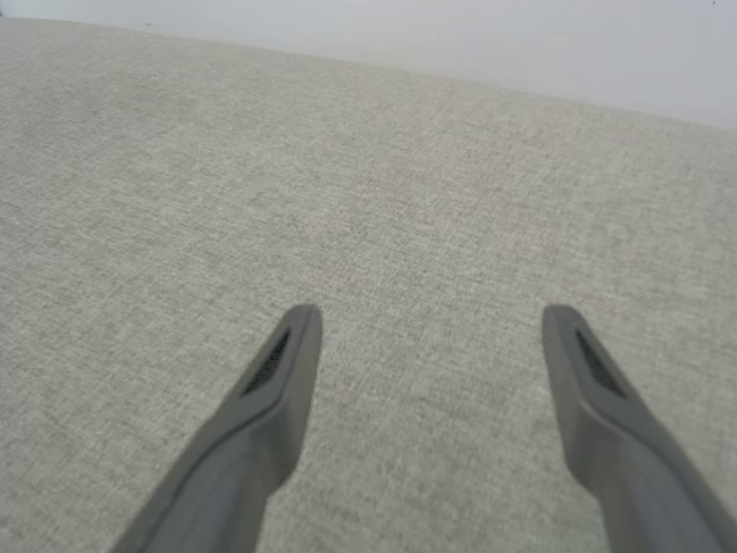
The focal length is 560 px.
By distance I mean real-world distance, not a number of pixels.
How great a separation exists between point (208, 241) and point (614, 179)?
0.485ft

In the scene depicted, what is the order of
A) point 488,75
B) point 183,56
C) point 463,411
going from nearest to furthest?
point 463,411 < point 183,56 < point 488,75

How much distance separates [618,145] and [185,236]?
176 millimetres

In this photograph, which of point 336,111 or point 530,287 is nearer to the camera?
point 530,287

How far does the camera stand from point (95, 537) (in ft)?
0.388

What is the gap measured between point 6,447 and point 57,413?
1.3 centimetres

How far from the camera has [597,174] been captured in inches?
8.11

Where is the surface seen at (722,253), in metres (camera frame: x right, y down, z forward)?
(0.111, -0.007, 0.165)

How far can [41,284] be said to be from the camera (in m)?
0.180

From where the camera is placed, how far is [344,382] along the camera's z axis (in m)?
0.140

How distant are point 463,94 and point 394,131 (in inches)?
2.36

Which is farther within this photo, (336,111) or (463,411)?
(336,111)

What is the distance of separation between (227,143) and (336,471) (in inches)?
6.34

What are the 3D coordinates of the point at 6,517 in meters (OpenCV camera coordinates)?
(-0.078, 0.052, 0.124)

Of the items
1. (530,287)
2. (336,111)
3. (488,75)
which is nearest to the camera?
(530,287)

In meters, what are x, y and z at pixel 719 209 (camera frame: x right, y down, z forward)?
(0.123, -0.024, 0.184)

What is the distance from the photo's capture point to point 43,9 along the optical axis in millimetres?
706

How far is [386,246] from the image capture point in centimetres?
17.9

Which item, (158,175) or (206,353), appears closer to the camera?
(206,353)

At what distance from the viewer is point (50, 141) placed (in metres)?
0.254

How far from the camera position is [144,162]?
23.1cm

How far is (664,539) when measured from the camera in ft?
0.200

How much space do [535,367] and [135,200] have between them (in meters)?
0.154
